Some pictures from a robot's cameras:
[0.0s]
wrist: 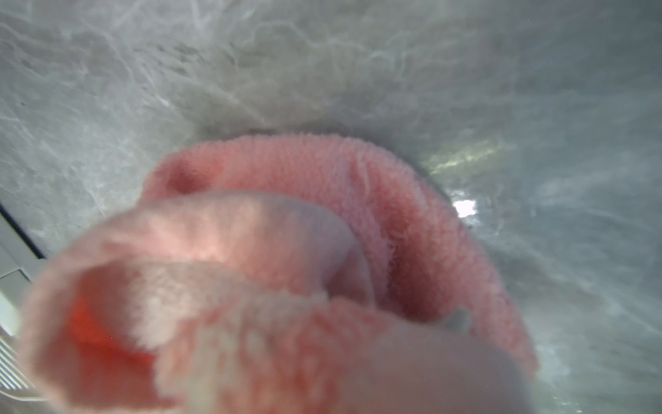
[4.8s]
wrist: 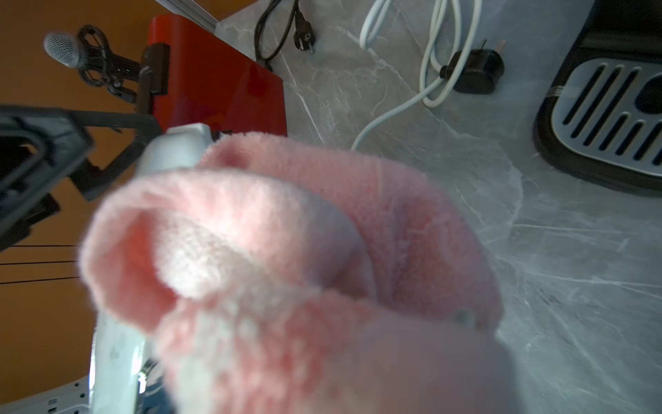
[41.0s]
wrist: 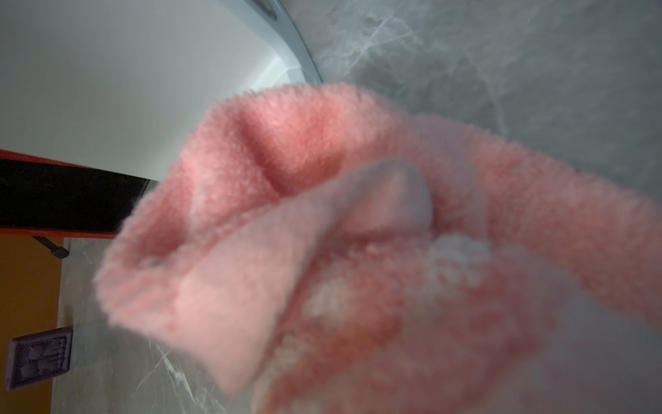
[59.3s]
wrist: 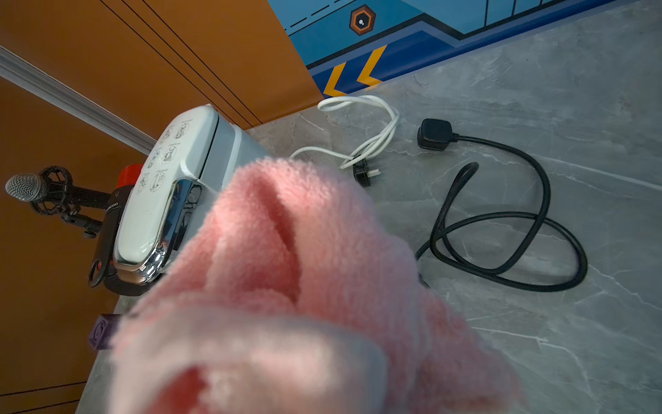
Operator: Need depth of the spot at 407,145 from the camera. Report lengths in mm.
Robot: Approximately 406 millimeters
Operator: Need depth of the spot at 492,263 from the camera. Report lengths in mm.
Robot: Approximately 287 millimeters
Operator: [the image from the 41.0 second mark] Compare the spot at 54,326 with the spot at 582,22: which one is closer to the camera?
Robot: The spot at 582,22
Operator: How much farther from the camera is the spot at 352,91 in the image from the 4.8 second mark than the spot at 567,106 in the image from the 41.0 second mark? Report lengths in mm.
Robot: 280 millimeters
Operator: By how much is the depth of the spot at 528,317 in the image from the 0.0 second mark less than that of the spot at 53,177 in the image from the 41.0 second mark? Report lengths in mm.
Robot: 134 millimeters
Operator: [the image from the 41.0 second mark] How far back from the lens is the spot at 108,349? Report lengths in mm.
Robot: Approximately 272 millimeters
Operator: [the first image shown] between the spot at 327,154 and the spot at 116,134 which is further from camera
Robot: The spot at 116,134
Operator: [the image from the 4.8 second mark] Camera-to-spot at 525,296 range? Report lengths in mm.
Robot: Approximately 208 millimeters
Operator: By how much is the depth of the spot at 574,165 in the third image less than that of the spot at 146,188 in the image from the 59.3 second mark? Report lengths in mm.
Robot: 180 millimeters
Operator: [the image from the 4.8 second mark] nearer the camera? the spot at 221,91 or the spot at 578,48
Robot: The spot at 578,48
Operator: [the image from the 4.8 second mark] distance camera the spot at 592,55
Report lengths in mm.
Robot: Approximately 186 millimeters
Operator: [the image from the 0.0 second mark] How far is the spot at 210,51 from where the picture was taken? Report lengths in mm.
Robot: Approximately 76 millimeters
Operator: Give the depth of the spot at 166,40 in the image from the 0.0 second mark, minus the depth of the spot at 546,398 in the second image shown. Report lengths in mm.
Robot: -115 millimeters
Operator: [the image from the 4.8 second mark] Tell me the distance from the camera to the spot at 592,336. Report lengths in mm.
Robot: Approximately 183 millimeters
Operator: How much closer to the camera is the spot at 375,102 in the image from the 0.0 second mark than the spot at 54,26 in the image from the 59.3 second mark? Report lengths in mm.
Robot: 388 millimeters
